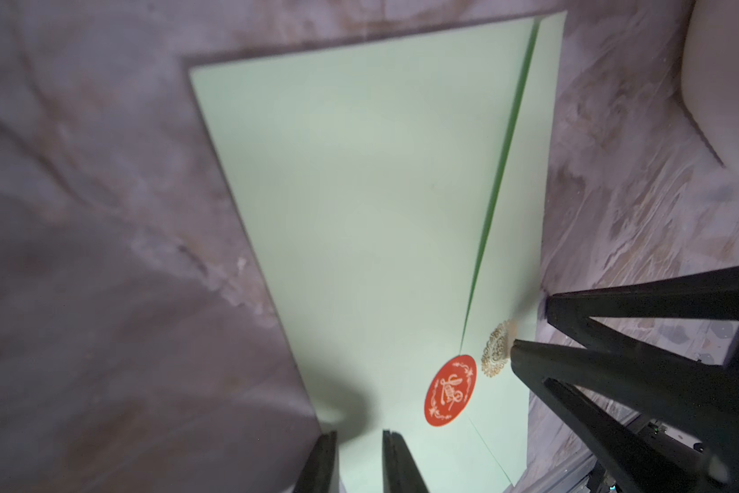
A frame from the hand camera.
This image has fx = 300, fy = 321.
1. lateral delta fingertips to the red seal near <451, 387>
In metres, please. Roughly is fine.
Right: 0.04 m
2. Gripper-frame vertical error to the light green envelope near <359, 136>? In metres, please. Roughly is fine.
Up: 0.08 m
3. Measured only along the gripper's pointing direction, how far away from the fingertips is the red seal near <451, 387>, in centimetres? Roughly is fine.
3 cm
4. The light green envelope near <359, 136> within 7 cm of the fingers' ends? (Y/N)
N
